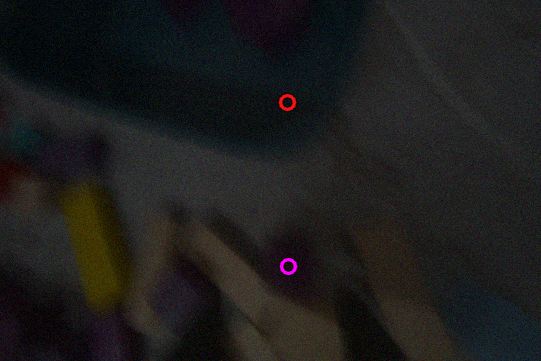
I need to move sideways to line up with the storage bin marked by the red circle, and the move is 2 millimetres to the right.
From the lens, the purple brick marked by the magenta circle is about 128 millimetres away.
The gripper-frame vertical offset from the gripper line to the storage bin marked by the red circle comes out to 61 millimetres up.
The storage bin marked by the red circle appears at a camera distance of 170 millimetres.
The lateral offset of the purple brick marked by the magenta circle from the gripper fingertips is 2 millimetres to the right.
